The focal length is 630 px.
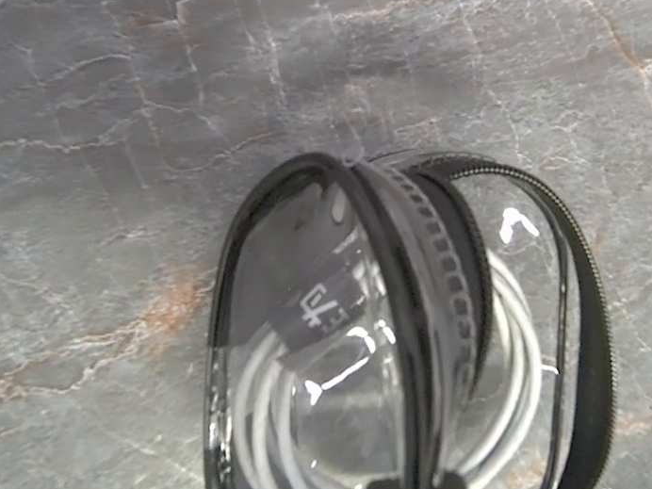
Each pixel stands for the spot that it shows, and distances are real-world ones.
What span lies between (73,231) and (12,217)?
0.015 meters

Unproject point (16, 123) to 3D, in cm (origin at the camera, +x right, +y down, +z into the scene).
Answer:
(-7.8, -3.0, 17.0)

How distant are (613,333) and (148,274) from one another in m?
0.140

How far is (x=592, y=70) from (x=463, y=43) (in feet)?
0.139

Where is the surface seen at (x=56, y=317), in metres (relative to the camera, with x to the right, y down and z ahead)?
(-0.068, 0.016, 0.177)

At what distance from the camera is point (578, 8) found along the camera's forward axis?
0.592 ft

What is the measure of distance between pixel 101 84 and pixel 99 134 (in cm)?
1.2

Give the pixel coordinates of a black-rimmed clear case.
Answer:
[584, 383]

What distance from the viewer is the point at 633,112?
0.187 meters

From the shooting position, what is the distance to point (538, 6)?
17.9 centimetres

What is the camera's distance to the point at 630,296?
195 millimetres

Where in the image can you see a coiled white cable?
(268, 420)

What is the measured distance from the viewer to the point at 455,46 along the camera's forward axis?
17.8cm

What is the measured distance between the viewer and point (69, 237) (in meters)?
0.175

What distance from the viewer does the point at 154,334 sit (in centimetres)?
18.1

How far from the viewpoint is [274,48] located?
0.173 m
